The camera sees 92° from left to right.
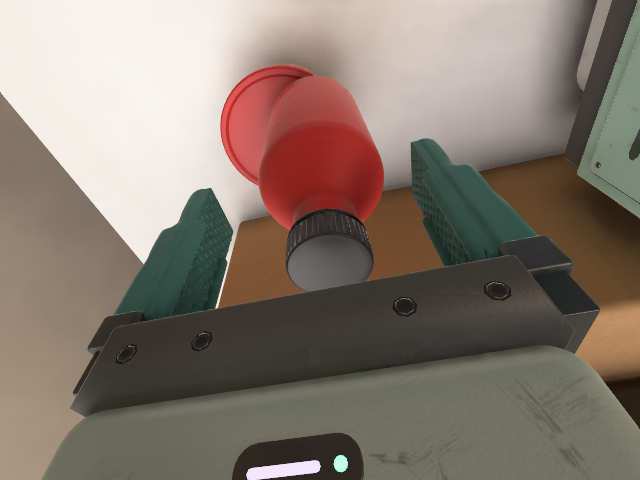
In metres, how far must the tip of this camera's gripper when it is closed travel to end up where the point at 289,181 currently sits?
0.015

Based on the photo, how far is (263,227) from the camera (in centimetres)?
39.6

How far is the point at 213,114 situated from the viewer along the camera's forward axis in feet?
1.093

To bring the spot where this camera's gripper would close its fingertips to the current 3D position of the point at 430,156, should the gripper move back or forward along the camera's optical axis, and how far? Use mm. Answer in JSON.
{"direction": "back", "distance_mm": 28}

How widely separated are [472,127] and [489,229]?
0.326 metres

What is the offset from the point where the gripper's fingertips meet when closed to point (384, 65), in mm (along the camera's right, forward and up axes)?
(68, 159, 152)

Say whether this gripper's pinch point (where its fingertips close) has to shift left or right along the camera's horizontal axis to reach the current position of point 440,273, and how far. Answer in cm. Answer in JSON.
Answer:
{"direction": "right", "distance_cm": 2.9}

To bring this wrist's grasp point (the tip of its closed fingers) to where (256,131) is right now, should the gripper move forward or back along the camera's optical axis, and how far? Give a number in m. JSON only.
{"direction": "forward", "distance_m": 0.122}

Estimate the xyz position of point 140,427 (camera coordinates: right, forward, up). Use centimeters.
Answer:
(-3.1, 5.4, -3.3)

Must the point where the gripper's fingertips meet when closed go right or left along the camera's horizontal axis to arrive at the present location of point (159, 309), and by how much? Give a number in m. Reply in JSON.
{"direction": "left", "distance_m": 0.045}

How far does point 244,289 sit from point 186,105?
0.204 m

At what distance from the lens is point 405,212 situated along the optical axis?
14.03 inches

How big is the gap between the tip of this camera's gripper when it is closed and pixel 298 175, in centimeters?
1.2

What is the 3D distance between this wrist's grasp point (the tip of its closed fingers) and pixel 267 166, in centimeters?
3.4

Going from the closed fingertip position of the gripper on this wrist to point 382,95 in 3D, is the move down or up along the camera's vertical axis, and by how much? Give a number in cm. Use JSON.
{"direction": "up", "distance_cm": 13.0}

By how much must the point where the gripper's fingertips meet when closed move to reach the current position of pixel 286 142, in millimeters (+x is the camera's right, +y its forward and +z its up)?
(-15, 9, 26)

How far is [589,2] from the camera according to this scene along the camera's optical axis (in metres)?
0.285

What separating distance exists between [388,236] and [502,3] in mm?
238

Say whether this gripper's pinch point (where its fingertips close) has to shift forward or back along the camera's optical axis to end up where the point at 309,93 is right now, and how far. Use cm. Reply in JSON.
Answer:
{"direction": "forward", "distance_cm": 5.2}

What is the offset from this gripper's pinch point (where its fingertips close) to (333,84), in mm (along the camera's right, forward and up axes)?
(13, 78, 92)
